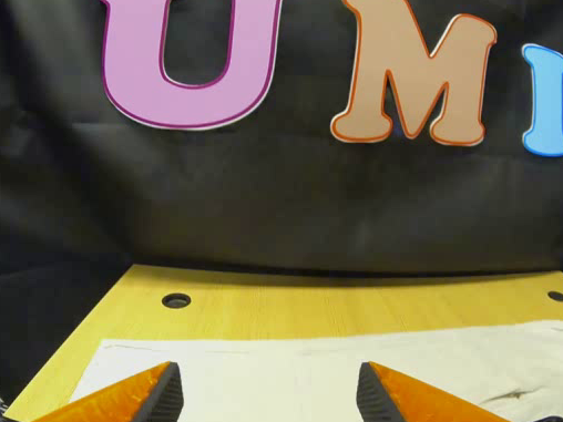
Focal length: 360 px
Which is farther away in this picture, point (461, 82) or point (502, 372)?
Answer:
When point (461, 82) and point (502, 372) are compared by camera distance, the farther is point (461, 82).
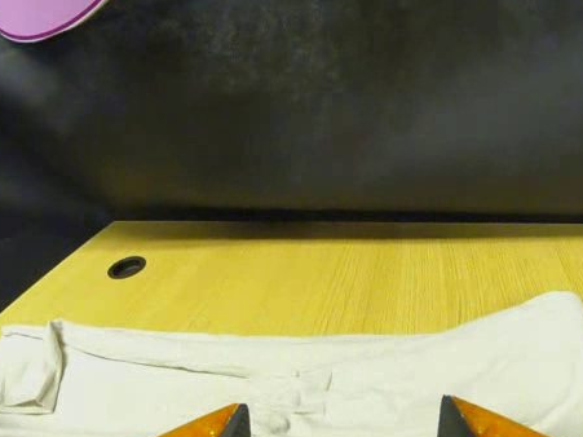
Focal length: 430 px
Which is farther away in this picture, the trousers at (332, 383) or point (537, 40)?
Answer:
When the trousers at (332, 383) and point (537, 40) are compared by camera distance, the farther is point (537, 40).
